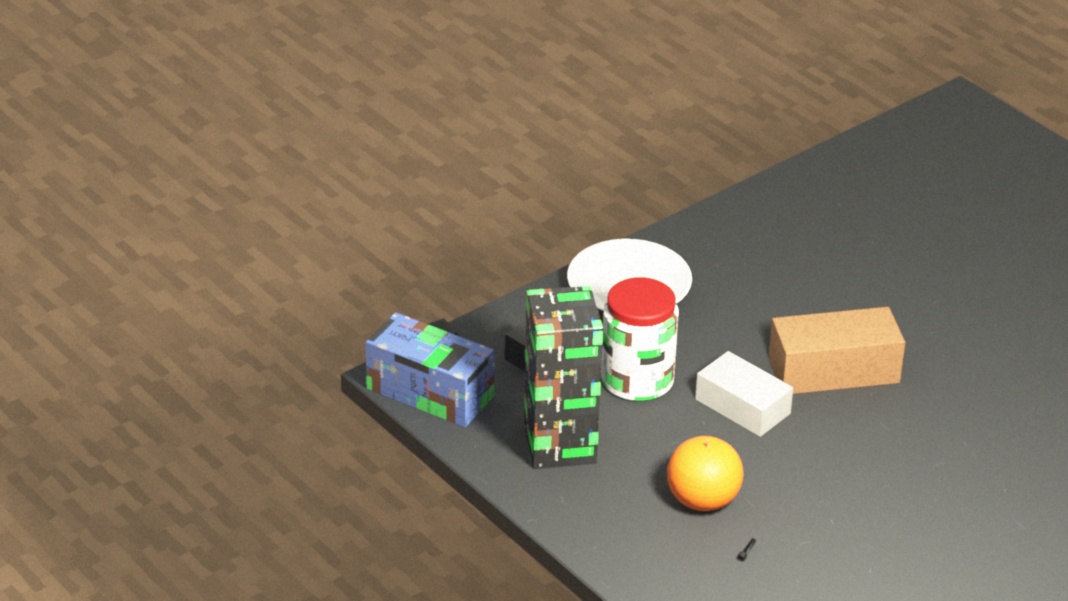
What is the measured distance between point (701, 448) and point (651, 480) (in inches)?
3.76

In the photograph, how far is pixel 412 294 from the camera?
4.306 metres

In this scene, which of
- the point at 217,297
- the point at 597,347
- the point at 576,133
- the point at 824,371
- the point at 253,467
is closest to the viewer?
the point at 597,347

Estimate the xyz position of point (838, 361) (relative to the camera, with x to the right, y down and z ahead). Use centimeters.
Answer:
(34.7, 6.9, 301.3)

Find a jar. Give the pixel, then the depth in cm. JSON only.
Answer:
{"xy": [639, 339], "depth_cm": 295.4}

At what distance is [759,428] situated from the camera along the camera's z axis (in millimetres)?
2965

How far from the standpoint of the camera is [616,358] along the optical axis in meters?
2.984

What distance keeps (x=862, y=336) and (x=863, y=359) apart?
1.03 inches

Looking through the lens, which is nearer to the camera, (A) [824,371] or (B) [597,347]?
(B) [597,347]

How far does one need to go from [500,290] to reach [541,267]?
9.3cm

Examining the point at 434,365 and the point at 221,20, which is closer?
the point at 434,365

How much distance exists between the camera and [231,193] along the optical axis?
451.7cm

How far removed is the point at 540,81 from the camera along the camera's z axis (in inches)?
189.15

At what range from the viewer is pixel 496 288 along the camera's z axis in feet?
14.176

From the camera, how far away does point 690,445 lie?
2.849 m

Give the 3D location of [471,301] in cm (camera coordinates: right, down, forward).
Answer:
(-10.1, 0.2, 429.3)

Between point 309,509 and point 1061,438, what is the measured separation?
51.66 inches

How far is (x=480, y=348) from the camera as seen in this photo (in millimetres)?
2977
